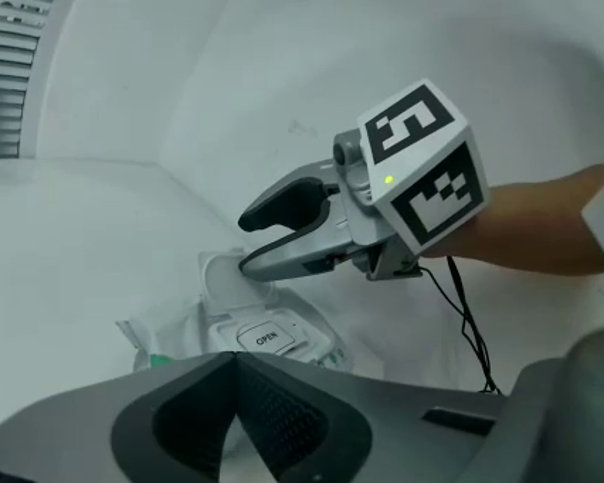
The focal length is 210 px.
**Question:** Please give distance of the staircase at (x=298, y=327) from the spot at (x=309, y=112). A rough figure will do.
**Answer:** This photo doesn't show any staircase.

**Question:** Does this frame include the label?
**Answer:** yes

